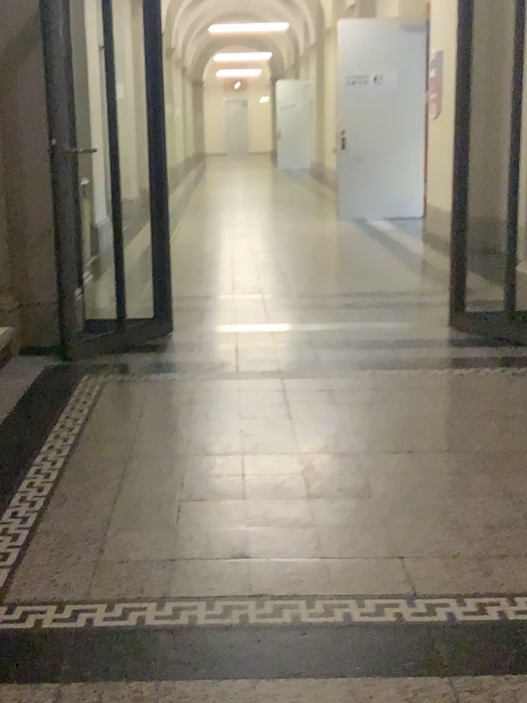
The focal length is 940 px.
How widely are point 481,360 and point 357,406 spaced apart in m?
0.94

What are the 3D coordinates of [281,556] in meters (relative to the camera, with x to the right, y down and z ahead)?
(0.05, 0.54, 2.53)

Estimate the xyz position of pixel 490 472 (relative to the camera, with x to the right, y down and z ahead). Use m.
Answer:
(0.73, 0.39, 3.12)

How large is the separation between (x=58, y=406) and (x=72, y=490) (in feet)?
3.01

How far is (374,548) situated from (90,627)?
0.80m

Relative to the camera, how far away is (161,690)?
1.94m

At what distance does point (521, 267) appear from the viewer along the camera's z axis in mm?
4916

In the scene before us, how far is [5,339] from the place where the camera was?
4.54m

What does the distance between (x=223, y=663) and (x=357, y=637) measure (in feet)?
1.00

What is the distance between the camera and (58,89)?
170 inches

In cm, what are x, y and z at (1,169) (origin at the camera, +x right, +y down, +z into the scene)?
(-133, -92, 468)

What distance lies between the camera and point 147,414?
3750 mm

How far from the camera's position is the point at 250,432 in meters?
3.54

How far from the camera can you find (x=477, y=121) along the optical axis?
16.3 feet

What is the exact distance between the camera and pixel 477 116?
497cm

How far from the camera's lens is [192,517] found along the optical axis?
2795 millimetres
